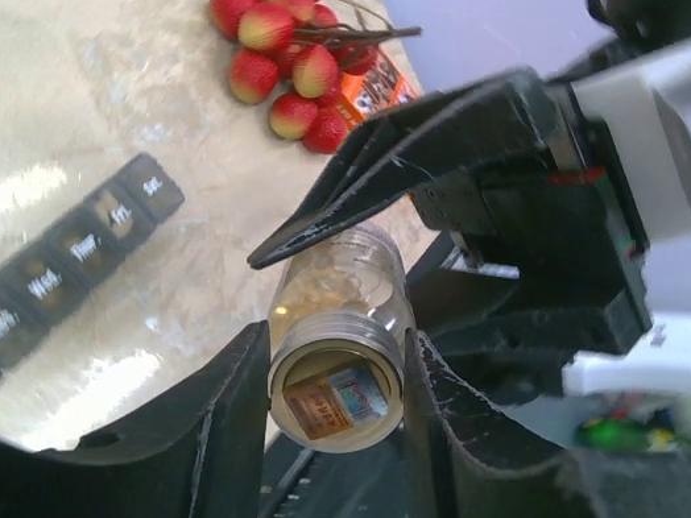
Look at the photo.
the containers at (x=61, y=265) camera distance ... 27.4 cm
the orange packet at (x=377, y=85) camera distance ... 51.2 cm
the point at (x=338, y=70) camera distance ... 43.5 cm
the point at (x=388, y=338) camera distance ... 14.3 cm
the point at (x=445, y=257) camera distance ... 59.6 cm
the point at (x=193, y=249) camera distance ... 35.8 cm
